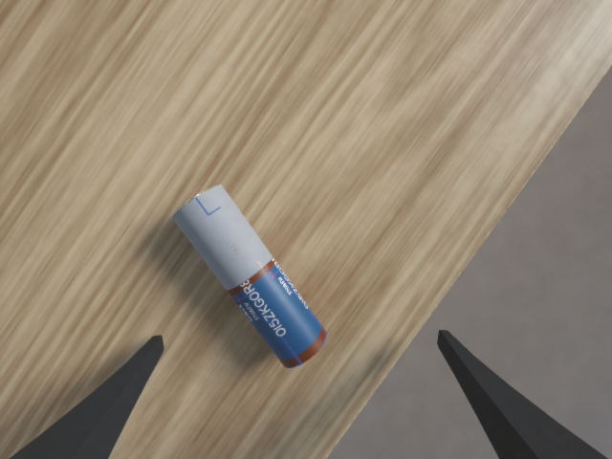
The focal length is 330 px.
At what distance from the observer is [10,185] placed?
124 mm

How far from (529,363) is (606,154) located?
11.72 inches

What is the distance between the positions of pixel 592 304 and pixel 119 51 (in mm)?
439

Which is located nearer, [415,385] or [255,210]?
[255,210]

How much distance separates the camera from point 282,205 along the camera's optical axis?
0.135 metres

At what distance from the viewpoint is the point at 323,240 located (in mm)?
138

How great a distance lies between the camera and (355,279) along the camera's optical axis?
0.462ft

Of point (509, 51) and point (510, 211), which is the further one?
point (510, 211)

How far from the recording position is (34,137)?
123mm

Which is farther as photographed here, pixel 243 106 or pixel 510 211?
pixel 510 211

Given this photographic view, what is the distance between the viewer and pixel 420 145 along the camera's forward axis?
0.452 ft

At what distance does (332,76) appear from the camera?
131 millimetres

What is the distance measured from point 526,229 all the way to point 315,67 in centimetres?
47.2

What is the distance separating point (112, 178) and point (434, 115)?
13.0cm

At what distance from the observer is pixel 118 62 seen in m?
0.123

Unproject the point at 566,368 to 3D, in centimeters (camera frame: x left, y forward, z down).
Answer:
(-25.0, 32.0, 13.4)

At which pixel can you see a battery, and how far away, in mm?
(251, 275), 115 mm

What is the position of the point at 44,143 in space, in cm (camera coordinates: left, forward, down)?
(9.7, 12.4, -3.2)
